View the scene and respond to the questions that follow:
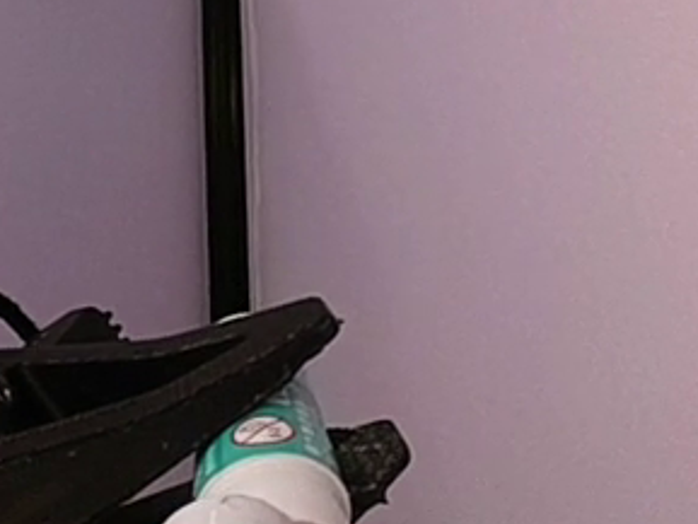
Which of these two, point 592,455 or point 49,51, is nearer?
point 592,455

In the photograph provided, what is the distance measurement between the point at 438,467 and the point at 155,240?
0.336 meters

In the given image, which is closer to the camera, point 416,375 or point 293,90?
point 416,375

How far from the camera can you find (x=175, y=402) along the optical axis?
0.409ft

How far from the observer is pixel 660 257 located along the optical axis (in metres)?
0.569

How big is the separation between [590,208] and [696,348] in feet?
0.427

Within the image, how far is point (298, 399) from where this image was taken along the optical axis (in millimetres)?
140

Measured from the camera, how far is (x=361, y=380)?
75.0 centimetres

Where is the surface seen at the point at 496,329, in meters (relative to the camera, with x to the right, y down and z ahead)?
(0.118, 0.055, 0.656)

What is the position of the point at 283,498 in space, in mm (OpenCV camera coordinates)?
(-8, 32, 109)

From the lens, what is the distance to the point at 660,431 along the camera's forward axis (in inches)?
22.61

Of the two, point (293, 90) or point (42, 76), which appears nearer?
point (42, 76)

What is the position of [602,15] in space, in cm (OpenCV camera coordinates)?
(19.3, -17.7, 58.0)

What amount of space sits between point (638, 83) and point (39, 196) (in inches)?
19.35

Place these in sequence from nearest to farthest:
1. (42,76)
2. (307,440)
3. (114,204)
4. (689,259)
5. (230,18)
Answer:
(307,440) < (689,259) < (42,76) < (114,204) < (230,18)

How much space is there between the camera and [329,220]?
761 mm

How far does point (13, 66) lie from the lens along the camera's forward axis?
0.643 meters

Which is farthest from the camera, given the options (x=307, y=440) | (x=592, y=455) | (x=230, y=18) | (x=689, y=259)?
(x=230, y=18)

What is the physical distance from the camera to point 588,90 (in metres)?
0.594

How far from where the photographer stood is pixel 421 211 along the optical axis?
2.286ft

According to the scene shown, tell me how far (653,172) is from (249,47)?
430 millimetres

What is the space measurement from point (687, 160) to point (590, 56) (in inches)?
4.23

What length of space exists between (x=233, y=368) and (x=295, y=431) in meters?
0.014
